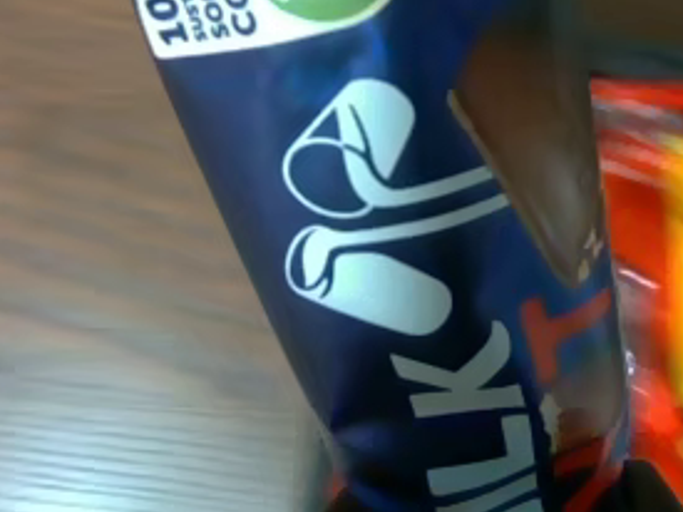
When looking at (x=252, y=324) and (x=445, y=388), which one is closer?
(x=445, y=388)

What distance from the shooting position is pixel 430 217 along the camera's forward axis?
71mm

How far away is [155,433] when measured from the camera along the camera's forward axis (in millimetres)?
277

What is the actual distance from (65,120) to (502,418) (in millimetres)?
228

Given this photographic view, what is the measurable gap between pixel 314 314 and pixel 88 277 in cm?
21.3

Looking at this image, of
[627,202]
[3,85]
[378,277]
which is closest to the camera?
[378,277]

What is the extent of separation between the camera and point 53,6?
270 mm

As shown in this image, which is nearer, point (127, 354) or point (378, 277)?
point (378, 277)

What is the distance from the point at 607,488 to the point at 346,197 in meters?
0.04

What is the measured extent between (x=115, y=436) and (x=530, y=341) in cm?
22.6

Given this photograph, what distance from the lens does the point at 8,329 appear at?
27.6 centimetres

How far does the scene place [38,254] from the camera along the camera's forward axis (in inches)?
10.80

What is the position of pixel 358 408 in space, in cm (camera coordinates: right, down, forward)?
(0.2, 1.4, 7.8)

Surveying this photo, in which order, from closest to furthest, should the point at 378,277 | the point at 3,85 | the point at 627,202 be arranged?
the point at 378,277 → the point at 627,202 → the point at 3,85

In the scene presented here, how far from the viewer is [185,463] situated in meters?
0.28

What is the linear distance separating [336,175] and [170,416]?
0.22 meters

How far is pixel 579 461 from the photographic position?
0.08m

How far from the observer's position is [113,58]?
27.1cm

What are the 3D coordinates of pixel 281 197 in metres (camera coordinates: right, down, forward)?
(-0.005, -0.005, 0.073)

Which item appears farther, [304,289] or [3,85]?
[3,85]

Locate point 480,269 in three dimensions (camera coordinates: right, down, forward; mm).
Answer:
(13, 1, 72)

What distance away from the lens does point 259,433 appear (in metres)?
0.28
